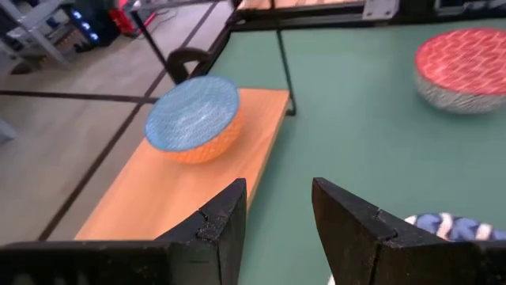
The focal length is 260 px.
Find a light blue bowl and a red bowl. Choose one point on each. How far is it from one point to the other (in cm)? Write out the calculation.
Light blue bowl: at (192, 119), depth: about 34.2 cm
Red bowl: at (463, 67), depth: about 33.7 cm
Offset in the image plane: about 36.7 cm
Depth offset = 34.2 - 33.7 = 0.5 cm
Straight-line distance = sqrt(offset in the image plane^2 + depth offset^2) = sqrt(36.7^2 + 0.5^2) = 36.7 cm
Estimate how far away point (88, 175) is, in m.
1.799
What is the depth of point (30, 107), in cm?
269.3
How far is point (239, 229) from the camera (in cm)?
8.7
